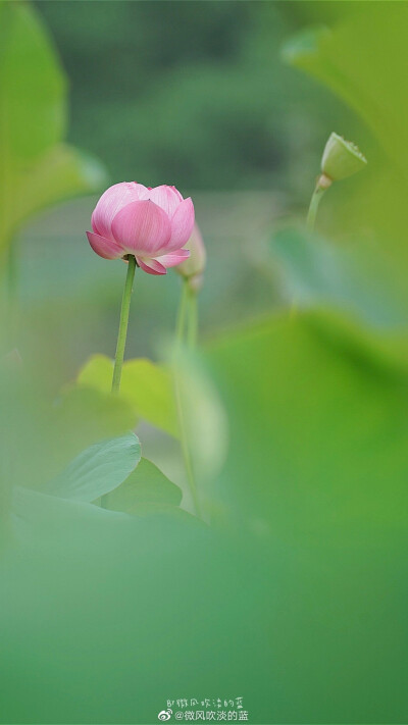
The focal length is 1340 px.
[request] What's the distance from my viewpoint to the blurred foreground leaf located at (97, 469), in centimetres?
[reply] Approximately 193.8 centimetres.
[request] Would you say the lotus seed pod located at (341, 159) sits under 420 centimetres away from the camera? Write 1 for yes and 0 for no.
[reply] 1
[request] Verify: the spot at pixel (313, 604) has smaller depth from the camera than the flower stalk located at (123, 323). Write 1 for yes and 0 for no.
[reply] 1
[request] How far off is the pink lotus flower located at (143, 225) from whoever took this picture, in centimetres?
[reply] Approximately 193.4 centimetres.
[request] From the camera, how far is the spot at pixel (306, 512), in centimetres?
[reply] Approximately 131.2 centimetres.
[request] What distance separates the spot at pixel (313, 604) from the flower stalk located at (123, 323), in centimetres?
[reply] Approximately 77.9 centimetres.
